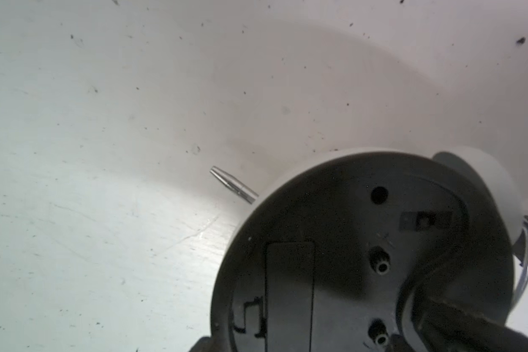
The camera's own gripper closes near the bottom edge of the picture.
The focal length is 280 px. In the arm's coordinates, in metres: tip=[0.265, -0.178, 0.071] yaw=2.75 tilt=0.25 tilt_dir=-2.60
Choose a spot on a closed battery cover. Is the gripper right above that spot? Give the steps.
Closed battery cover: at (287, 311)
Spot straight below the gripper: (299, 329)
Gap right in the picture ≈ -0.004 m
Gap up in the picture ≈ 0.008 m
Picture right, in the arm's axes = (cos(yaw), sin(yaw)) = (cos(2.75), sin(2.75)) = (-0.924, 0.382)
Picture up, in the arm's axes = (-sin(yaw), cos(yaw)) = (-0.382, -0.924)
Move = gap right × picture right + gap up × picture up = -0.004 × (-0.924, 0.382) + 0.008 × (-0.382, -0.924) = (0.001, -0.009) m
Goal = tip + move = (0.265, -0.178) + (0.001, -0.009) = (0.266, -0.187) m
Length of the move = √(0.001² + (-0.009)²) = 0.009 m
Lined up (within 0.02 m)? 0.009 < 0.02, so yes
